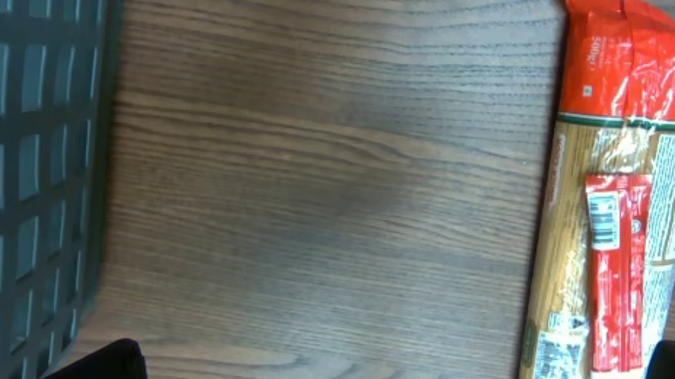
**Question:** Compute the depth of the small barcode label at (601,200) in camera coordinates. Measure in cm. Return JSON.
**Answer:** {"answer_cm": 25.7}

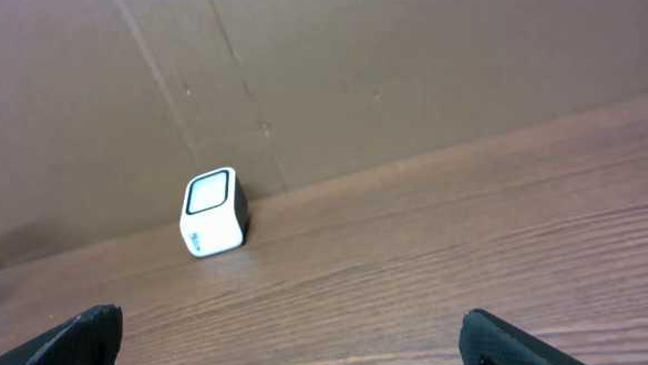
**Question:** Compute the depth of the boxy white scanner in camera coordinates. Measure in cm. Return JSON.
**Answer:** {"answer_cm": 52.6}

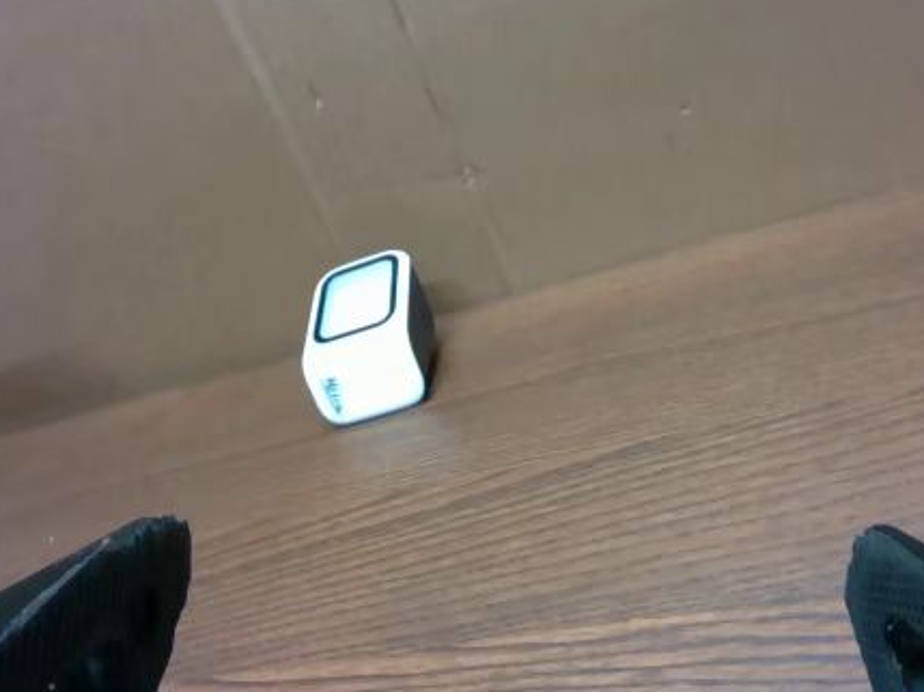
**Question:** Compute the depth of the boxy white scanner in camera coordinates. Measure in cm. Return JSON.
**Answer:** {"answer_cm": 52.3}

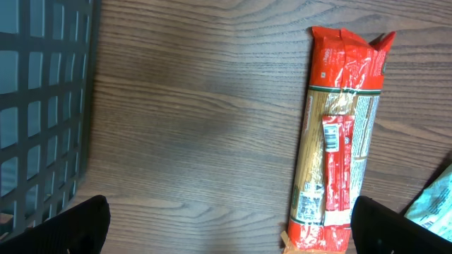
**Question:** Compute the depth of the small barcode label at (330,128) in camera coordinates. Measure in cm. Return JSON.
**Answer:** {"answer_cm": 25.7}

